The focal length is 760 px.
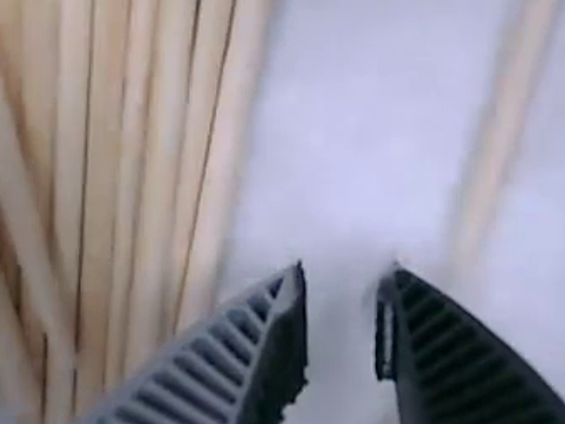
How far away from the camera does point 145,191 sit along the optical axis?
0.14 m

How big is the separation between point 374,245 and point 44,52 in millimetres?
67

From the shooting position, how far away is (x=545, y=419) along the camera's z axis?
96 millimetres

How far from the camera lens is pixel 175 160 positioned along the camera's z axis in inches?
5.34

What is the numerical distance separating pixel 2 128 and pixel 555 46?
9.4 centimetres

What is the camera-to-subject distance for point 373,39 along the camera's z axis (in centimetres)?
12.2

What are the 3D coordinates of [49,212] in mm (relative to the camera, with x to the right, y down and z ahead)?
(-43, 0, 146)

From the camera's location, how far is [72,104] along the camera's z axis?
13.3 cm

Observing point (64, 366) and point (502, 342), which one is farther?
point (64, 366)

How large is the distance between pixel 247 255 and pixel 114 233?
0.03m

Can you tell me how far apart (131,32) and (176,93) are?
1.2 cm

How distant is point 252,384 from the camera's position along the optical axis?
107mm

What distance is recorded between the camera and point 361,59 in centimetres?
12.4

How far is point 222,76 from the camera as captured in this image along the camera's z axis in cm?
12.8

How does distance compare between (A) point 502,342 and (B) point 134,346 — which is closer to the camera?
(A) point 502,342

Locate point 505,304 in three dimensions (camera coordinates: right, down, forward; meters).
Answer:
(0.042, 0.017, 0.144)
